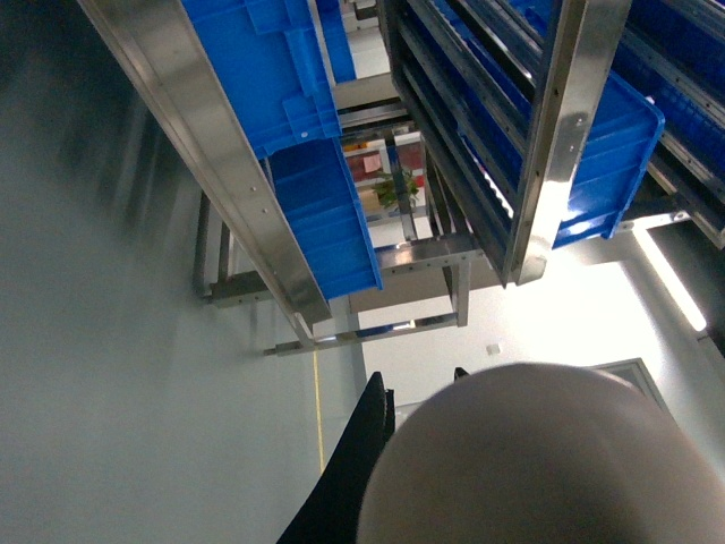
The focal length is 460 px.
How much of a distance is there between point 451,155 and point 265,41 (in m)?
0.856

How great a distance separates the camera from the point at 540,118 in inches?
28.26

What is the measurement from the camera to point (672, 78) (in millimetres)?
1132

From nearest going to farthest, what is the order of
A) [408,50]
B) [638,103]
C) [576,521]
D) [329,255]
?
[576,521] < [638,103] < [329,255] < [408,50]

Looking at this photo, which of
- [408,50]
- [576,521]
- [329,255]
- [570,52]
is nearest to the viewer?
[576,521]

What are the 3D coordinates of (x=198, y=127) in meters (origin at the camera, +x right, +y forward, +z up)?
(-0.238, 0.628, 0.215)

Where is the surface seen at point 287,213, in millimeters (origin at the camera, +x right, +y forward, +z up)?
(-168, 904, 138)

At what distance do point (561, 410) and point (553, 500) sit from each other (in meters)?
0.015

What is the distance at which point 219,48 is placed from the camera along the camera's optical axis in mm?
603

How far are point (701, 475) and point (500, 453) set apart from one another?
31 millimetres

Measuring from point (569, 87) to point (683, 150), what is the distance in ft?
2.353

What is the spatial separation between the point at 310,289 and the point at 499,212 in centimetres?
49.8

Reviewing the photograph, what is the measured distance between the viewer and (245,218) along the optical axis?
798mm

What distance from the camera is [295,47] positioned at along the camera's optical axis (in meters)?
0.614

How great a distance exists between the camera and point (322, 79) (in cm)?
66.8

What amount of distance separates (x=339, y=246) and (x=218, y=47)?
466 mm

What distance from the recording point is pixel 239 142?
2.157ft

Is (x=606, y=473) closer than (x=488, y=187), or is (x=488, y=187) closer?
(x=606, y=473)

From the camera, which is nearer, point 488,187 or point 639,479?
point 639,479

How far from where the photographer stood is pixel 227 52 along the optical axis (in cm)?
61.0

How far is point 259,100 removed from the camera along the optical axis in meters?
0.677

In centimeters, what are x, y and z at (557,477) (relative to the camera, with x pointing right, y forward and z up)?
(2.8, 6.9, -2.9)

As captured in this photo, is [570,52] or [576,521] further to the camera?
[570,52]
